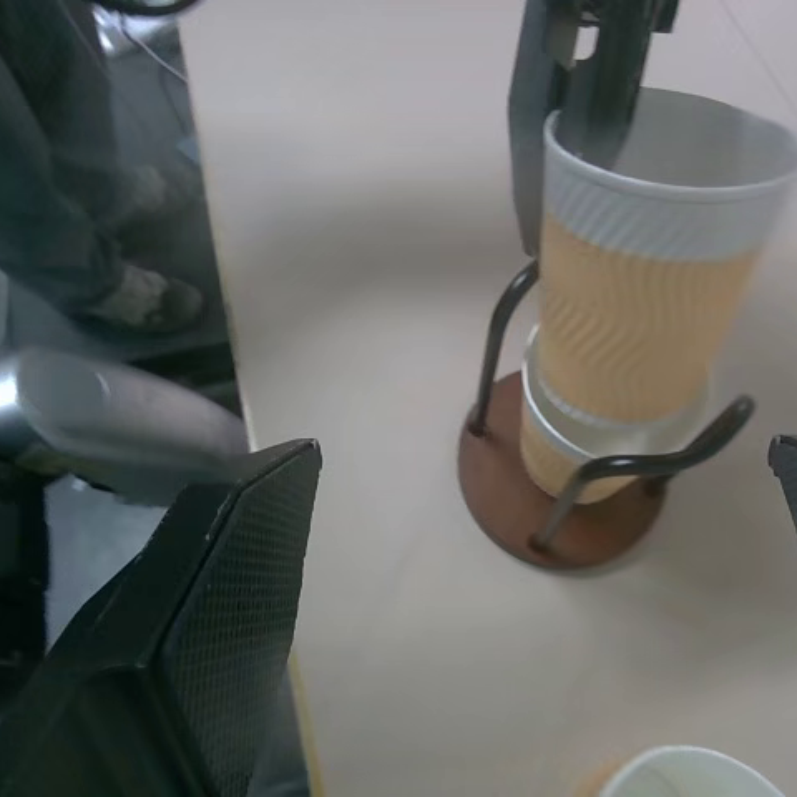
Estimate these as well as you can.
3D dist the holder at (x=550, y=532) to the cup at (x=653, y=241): 16.7 cm
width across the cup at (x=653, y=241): 5.6 cm
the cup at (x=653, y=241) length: 10.0 cm
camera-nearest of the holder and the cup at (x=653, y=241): the cup
